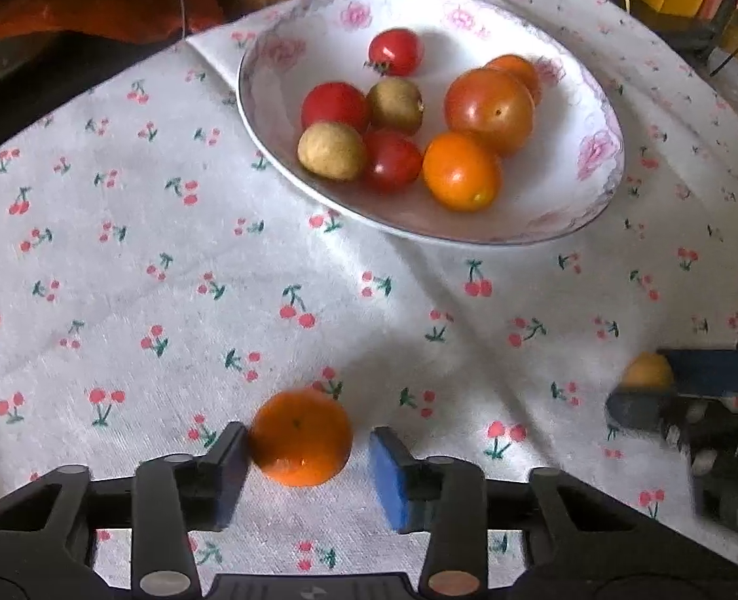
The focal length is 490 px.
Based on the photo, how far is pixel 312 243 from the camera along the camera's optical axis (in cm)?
19.6

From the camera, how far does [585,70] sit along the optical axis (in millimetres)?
222

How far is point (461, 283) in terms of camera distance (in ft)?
0.643

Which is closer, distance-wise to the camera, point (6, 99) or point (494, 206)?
point (494, 206)

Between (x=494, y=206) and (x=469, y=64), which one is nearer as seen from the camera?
(x=494, y=206)

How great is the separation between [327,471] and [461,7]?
0.821ft

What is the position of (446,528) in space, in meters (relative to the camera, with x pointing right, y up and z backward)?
(0.014, -0.038, -0.075)

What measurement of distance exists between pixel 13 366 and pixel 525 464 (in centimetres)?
20.1

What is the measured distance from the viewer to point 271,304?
0.599ft

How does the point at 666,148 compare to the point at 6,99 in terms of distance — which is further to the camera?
the point at 6,99

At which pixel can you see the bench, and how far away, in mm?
(85, 277), 178 mm

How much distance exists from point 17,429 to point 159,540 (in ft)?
0.419

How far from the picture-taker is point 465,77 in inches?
7.62

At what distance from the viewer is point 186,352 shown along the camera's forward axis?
170 mm

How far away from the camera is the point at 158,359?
16.7 centimetres

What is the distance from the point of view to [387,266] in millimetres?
192

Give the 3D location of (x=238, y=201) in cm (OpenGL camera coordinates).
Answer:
(-5.5, 4.3, -20.2)

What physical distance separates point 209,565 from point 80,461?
60mm
